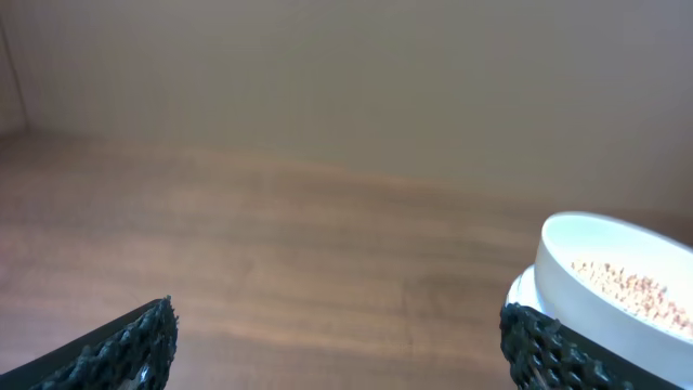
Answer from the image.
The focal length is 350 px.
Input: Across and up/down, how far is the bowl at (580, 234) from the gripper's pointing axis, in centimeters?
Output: right by 24.3 cm, down by 12.3 cm
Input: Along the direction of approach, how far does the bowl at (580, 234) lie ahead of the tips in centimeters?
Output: 23.8 cm
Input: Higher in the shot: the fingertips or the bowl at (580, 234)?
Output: the bowl at (580, 234)
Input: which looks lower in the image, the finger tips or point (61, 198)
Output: the finger tips
